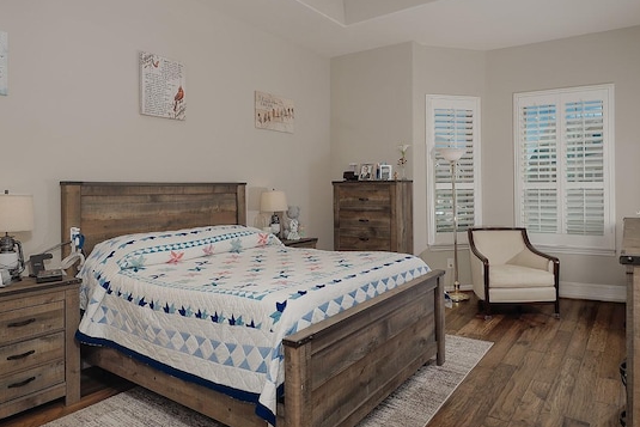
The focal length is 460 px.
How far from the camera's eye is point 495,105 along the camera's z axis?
5.49m

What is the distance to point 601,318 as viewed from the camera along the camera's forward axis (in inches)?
173

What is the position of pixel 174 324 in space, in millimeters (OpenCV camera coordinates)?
(-734, 558, 2306)

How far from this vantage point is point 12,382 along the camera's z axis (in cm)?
242

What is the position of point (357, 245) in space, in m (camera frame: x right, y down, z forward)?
(0.39, 0.34, 4.99)

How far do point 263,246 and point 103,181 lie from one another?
1.33 m

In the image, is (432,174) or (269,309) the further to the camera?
(432,174)

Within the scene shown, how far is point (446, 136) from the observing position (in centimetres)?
545

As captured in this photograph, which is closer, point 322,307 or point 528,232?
point 322,307

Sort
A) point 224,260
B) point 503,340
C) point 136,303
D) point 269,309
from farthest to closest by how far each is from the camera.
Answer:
point 503,340 → point 224,260 → point 136,303 → point 269,309

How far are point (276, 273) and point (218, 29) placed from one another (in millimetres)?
2656

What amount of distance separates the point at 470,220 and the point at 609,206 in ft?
4.58

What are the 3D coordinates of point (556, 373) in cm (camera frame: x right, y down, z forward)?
(157, 106, 317)

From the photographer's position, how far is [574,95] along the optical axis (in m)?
5.08

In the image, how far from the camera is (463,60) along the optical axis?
17.9ft

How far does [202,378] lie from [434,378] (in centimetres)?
161

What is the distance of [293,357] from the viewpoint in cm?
189

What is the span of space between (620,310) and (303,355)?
4116mm

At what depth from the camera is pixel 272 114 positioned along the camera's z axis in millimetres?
4833

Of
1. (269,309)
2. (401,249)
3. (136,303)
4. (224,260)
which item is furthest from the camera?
(401,249)

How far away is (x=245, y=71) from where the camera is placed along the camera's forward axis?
450 cm

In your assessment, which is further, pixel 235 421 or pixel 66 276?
pixel 66 276

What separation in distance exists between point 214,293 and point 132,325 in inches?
26.6
